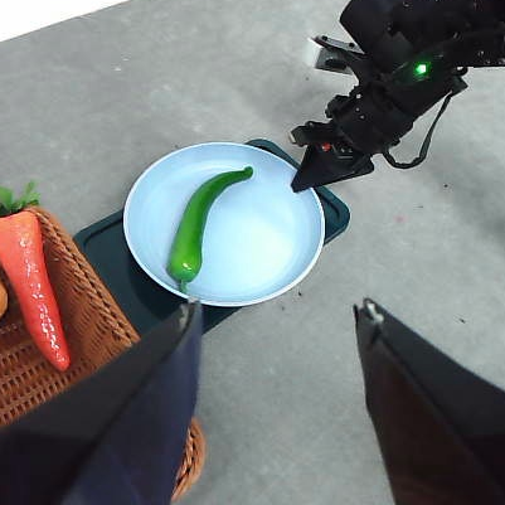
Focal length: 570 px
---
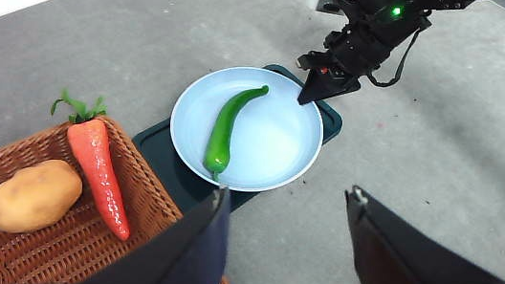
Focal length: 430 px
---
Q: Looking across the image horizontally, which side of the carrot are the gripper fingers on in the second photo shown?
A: right
